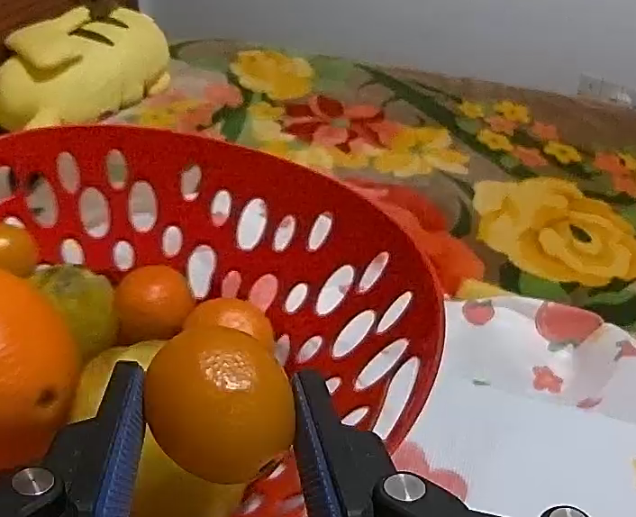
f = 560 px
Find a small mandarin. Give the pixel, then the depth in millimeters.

[222, 404], 103mm

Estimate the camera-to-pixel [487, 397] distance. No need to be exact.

About 273mm.

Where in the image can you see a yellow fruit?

[159, 494]

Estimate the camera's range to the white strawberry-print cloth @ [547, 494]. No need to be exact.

About 231mm.

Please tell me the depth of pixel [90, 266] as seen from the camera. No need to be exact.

About 285mm.

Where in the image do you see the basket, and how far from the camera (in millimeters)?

[141, 143], 281mm

